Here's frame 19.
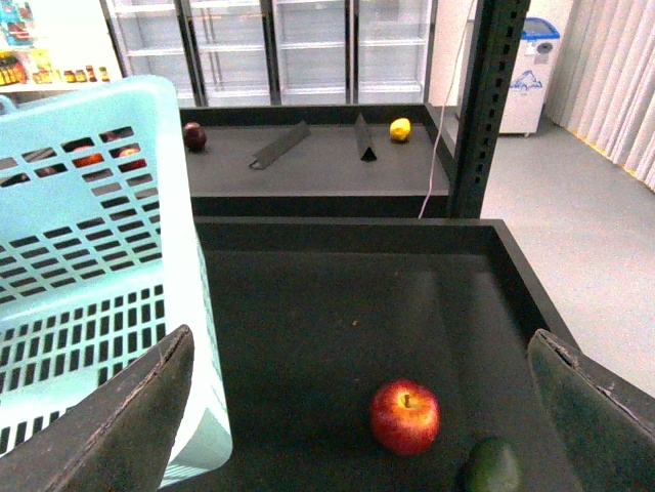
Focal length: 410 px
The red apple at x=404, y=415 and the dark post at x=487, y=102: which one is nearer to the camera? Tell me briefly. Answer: The red apple is closer to the camera.
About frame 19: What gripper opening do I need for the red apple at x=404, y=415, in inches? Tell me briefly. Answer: It measures about 3.2 in.
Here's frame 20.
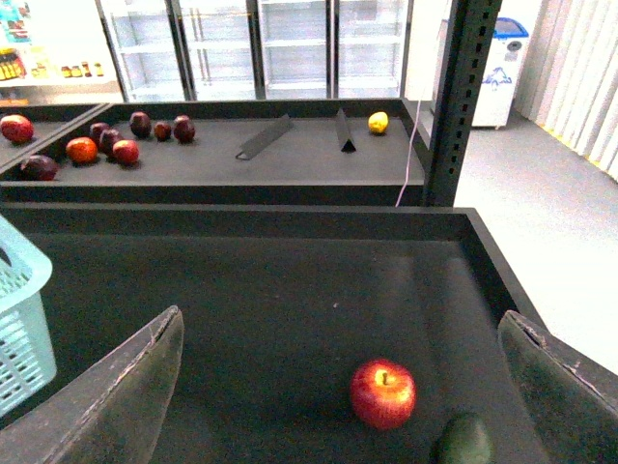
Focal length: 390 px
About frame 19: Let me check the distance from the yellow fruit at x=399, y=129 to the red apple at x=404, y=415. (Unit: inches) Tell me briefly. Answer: My estimate is 42.2 in.
